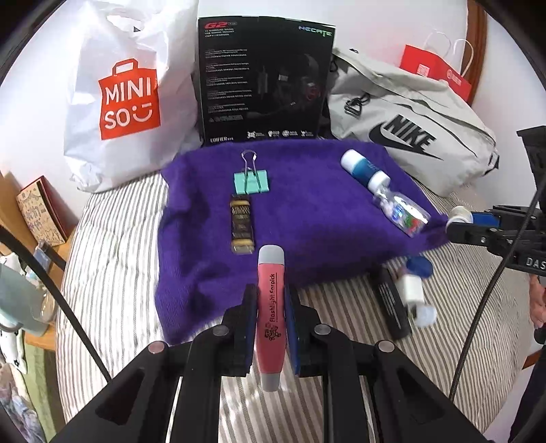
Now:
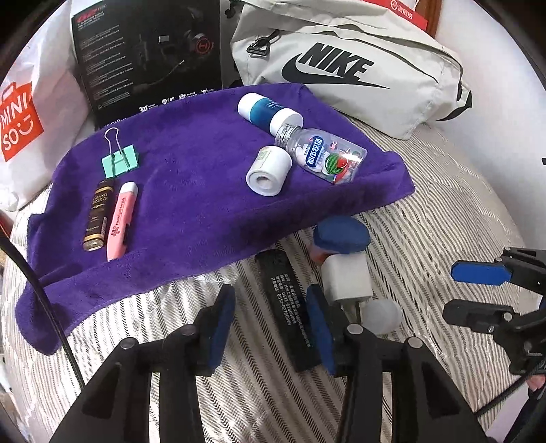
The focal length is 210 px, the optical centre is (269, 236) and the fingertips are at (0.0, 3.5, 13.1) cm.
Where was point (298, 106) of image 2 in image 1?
[384, 167]
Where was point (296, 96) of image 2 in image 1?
[379, 157]
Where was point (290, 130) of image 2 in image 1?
[385, 191]
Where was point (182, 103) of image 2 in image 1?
[297, 143]
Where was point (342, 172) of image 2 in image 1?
[413, 227]
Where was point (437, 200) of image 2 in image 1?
[465, 248]
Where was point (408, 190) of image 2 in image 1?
[448, 239]
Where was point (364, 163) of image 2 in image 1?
[427, 222]
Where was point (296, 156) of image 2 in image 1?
[385, 210]
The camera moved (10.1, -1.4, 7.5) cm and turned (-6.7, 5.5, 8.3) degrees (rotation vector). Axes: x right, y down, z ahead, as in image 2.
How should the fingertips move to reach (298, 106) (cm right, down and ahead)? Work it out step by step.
Match in image 1: (384, 167)
Lens distortion: too large to triangulate
Depth by eye ≈ 23.5 cm
Right of the camera ≈ 3.8 cm
Down from the camera ≈ -17.1 cm
From the fingertips = (right, down, depth) - fingertips = (3.8, -17.1, 23.5) - (0.0, 3.5, 13.1) = (3.8, -20.6, 10.4) cm
Between the fingers? no
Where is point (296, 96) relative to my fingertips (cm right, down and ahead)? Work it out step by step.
Match in image 1: (379, 157)
Lens distortion: too large to triangulate
Depth by eye ≈ 23.1 cm
Right of the camera ≈ 3.6 cm
Down from the camera ≈ -18.5 cm
From the fingertips = (right, down, depth) - fingertips = (3.6, -18.5, 23.1) - (0.0, 3.5, 13.1) = (3.6, -22.0, 10.0) cm
Between the fingers? no
